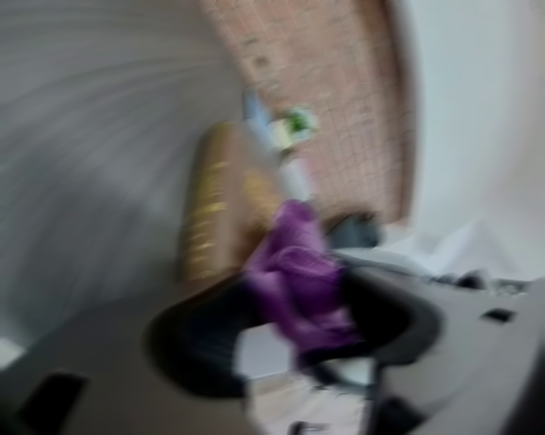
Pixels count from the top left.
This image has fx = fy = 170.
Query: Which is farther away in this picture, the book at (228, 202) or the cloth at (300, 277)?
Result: I'd go with the book.
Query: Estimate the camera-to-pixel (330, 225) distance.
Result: It's 130.8 cm away.
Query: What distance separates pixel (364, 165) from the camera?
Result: 88.4 cm, roughly.
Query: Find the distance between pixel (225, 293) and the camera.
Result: I'd say 7.6 cm.
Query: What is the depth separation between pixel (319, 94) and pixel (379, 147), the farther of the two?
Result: Something like 19.9 cm.
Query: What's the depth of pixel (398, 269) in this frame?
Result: Estimated at 11.8 cm.
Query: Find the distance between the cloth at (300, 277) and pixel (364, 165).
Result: Looks like 100.9 cm.
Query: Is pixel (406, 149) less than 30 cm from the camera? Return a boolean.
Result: False
